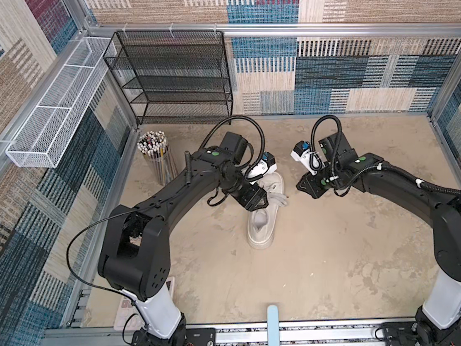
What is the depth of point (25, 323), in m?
0.719
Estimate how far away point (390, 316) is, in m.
0.793
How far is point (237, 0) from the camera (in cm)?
90.5
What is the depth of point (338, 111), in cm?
126.3
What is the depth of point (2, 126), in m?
0.666
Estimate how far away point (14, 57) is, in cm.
69.8
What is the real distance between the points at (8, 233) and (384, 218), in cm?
95.2
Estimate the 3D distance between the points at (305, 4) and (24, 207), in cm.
89.1
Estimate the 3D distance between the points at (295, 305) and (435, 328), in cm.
32.4
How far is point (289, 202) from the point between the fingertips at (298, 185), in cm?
10.1
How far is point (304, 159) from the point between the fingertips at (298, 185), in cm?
10.8
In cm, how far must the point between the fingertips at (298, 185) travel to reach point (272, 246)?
19.1
